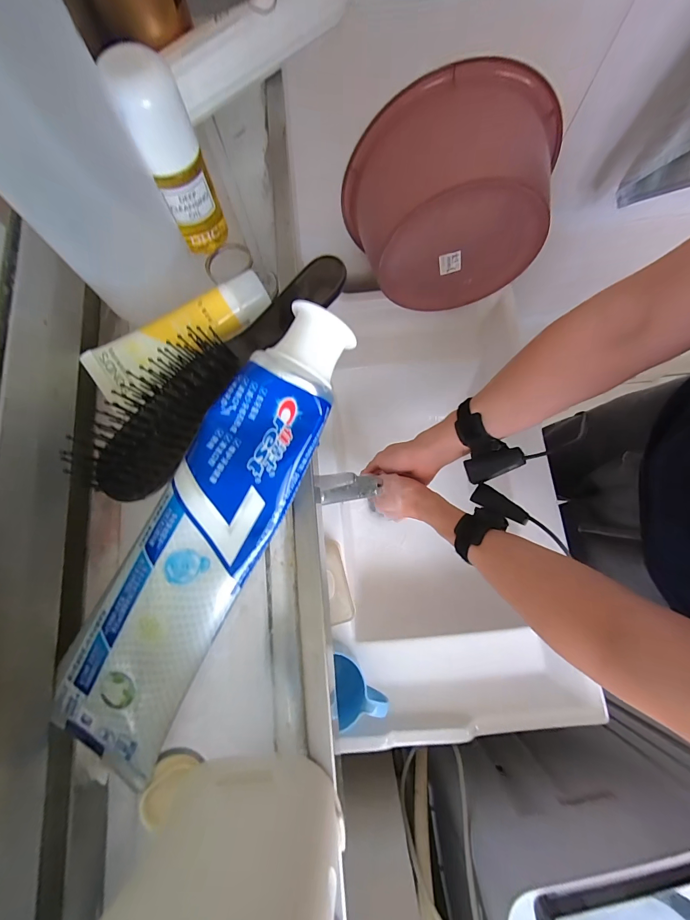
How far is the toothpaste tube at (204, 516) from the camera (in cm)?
13.9
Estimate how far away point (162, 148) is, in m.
0.148
